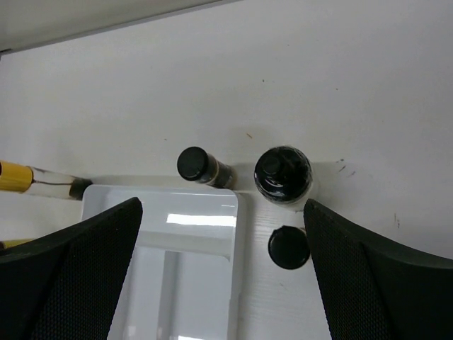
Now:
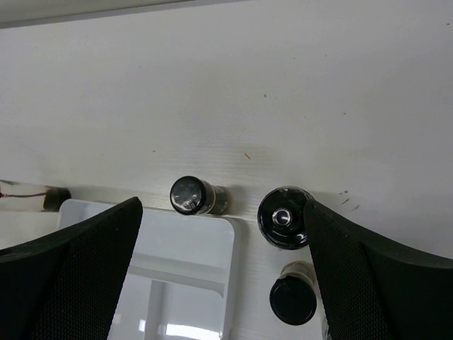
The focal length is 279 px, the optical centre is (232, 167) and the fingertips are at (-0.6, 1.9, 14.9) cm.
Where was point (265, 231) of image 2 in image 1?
[261, 186]
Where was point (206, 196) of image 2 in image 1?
[208, 164]
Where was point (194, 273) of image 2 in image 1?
[203, 243]
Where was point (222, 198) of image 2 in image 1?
[227, 173]
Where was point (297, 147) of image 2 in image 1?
[294, 124]
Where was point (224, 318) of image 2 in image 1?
[231, 282]
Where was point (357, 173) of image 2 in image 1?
[352, 142]
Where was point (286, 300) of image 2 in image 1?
[282, 246]
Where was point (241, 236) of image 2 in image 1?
[246, 209]
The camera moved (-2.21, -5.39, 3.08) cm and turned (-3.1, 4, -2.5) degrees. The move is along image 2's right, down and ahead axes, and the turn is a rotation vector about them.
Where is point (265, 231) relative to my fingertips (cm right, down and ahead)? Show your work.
Same point in image 1: (261, 186)
Lens distortion: small
With the camera's turn undone = (261, 186) rotated by (3.1, -4, 2.5) degrees = (241, 172)
Disparity in y = 172 - 231 = -59 px
Pixels from centre = 172 - 167 = 5 px
Depth = (focal length * move down - pixels from centre * move ahead) / disparity = (279 * (-5.39) - 5 * 3.08) / (-59) = (-1503.81 - 15.4) / (-59) = -1519.21 / (-59) = 25.7 cm
Right of the camera = (x - centre x) * depth / focal length = (265 - 232) * 25.7 / 279 = 3.0 cm
Down from the camera = (y - centre y) * depth / focal length = (231 - 167) * 25.7 / 279 = 5.9 cm
From the fingertips = (right, down, depth) - fingertips = (3.0, 5.9, 25.7) - (-0.6, 1.9, 14.9) = (3.6, 4.0, 10.8) cm
Between the fingers? no
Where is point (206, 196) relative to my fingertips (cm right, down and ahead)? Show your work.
Same point in image 1: (208, 164)
Lens distortion: small
With the camera's turn undone = (208, 164) rotated by (3.1, -4, 2.5) degrees = (189, 147)
Disparity in y = 147 - 196 = -49 px
Pixels from centre = 147 - 167 = -20 px
Depth = (focal length * move down - pixels from centre * move ahead) / disparity = (279 * (-5.39) - (-20) * 3.08) / (-49) = (-1503.81 - (-61.6)) / (-49) = -1442.21 / (-49) = 29.4 cm
Right of the camera = (x - centre x) * depth / focal length = (206 - 232) * 29.4 / 279 = -2.7 cm
Down from the camera = (y - centre y) * depth / focal length = (196 - 167) * 29.4 / 279 = 3.1 cm
From the fingertips = (right, down, depth) - fingertips = (-2.7, 3.1, 29.4) - (-0.6, 1.9, 14.9) = (-2.1, 1.2, 14.5) cm
Between the fingers? no
